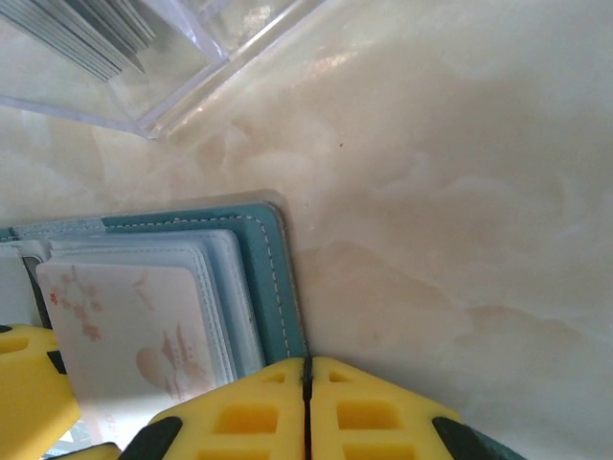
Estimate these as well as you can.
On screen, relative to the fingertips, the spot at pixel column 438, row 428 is lower.
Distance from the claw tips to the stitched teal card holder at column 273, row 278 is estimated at 2.7 cm.
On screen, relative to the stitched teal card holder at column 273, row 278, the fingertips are lower.
